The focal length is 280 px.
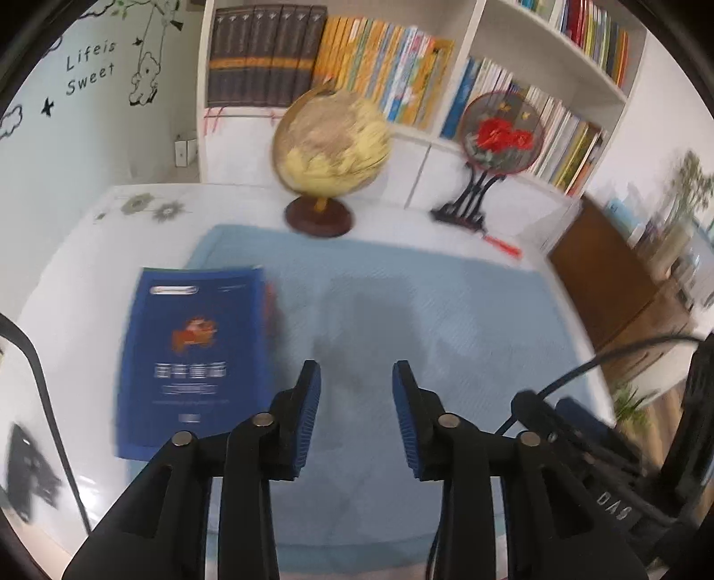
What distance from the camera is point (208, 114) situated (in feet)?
1.351

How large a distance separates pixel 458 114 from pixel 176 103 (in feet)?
7.425

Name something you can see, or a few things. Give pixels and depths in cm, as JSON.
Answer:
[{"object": "mat", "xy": [446, 321], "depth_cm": 41.8}]

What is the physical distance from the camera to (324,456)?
0.261 meters

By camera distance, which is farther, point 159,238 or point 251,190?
point 251,190

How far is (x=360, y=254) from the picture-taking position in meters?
0.477

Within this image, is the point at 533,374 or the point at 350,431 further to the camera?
the point at 533,374

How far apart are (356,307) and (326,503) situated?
26.6cm

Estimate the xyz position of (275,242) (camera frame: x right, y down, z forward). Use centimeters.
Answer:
(-13.5, -9.5, 45.0)

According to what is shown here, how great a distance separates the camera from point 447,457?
66 millimetres

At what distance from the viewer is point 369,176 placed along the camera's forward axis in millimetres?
398

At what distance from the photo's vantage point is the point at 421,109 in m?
0.483

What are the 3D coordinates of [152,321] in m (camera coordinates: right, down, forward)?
(-0.224, 0.026, 0.244)

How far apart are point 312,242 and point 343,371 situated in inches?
9.52

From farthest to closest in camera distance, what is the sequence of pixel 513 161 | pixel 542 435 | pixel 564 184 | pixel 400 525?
pixel 564 184 → pixel 513 161 → pixel 400 525 → pixel 542 435

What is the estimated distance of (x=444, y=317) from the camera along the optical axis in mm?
424

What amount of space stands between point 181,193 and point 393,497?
0.688 m

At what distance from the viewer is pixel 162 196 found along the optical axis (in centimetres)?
48.9
